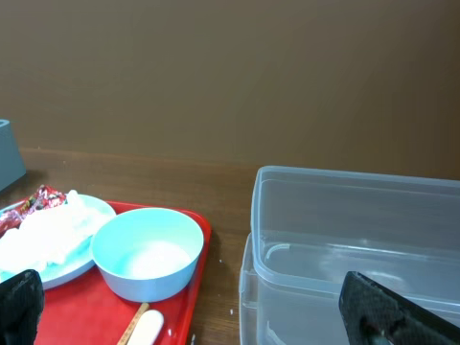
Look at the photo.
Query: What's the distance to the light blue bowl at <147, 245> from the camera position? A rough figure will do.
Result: I'd say 0.39 m.
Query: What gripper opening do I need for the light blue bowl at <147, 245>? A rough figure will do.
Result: About 0.11 m.
